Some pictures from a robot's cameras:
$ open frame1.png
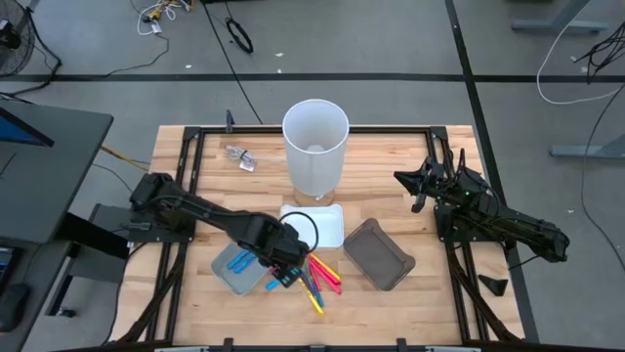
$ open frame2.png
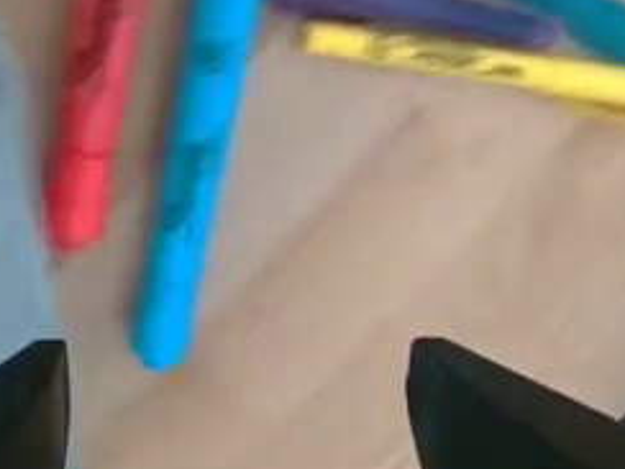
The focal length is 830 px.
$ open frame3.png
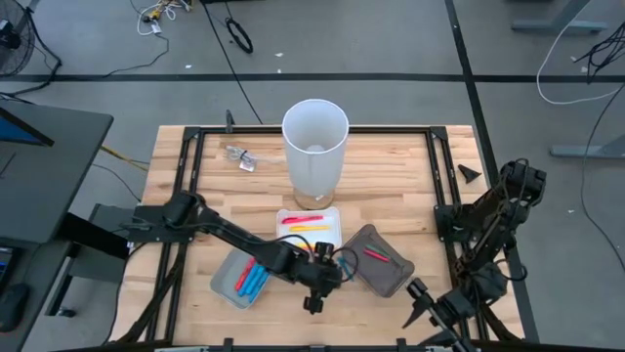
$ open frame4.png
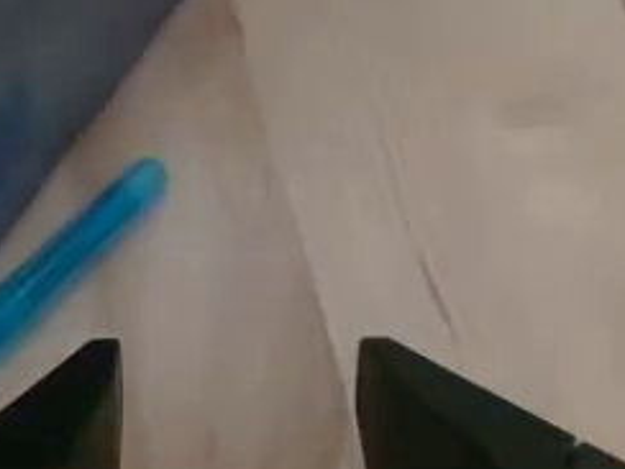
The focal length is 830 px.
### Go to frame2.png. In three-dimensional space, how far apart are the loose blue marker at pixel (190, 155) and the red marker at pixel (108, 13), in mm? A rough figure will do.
43

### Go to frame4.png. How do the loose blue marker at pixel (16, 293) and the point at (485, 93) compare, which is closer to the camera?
loose blue marker at pixel (16, 293)

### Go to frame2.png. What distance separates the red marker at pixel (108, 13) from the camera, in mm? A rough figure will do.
200

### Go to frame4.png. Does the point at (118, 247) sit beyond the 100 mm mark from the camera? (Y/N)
Y

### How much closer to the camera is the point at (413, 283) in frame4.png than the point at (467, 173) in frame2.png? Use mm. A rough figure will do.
69

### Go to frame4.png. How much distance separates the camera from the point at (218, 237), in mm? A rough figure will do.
201

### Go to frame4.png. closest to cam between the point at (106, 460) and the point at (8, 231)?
point at (106, 460)

